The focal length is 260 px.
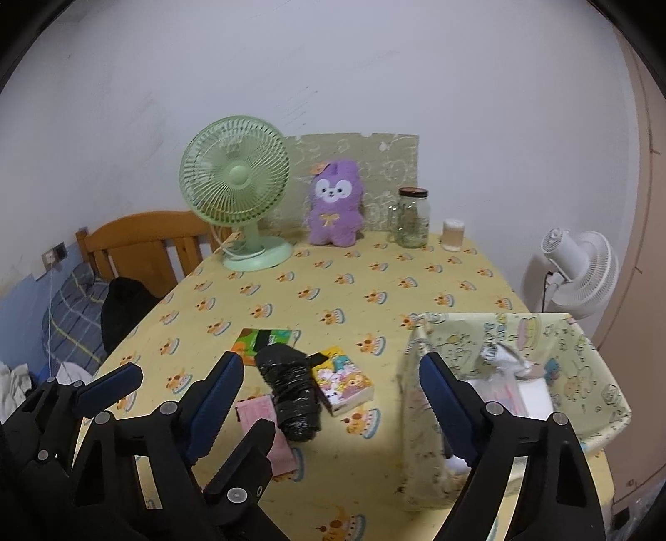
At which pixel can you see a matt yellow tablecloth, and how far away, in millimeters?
(333, 291), 453 millimeters

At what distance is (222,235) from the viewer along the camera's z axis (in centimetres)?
74.2

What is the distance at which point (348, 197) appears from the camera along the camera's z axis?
591 millimetres

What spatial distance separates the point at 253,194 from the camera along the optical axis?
44.3cm

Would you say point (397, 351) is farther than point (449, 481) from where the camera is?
Yes

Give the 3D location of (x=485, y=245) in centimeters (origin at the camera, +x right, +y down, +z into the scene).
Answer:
(48.0, -13.0, 69.2)

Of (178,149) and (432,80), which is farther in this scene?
(178,149)

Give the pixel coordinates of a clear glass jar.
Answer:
(411, 219)

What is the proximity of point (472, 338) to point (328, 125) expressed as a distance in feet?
2.024

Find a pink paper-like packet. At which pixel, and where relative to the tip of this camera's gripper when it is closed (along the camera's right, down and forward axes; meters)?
(258,411), offset (-0.077, 0.094, 0.109)

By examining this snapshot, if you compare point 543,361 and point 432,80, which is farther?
point 432,80

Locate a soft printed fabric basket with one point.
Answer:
(583, 366)

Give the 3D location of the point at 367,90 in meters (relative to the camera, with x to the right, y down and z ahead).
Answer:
(0.094, -0.510, 0.522)

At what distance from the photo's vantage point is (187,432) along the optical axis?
63mm

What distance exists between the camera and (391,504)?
0.506 feet

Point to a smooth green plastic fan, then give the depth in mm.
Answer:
(234,187), 412 mm

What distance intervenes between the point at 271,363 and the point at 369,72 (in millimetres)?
701

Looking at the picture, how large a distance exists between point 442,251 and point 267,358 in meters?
0.504

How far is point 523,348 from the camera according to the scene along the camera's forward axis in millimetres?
216

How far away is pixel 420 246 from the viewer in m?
0.610

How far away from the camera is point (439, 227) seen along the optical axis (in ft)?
2.260

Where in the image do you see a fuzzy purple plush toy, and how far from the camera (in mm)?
(335, 207), 594 mm

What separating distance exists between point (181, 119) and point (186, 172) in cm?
43.5
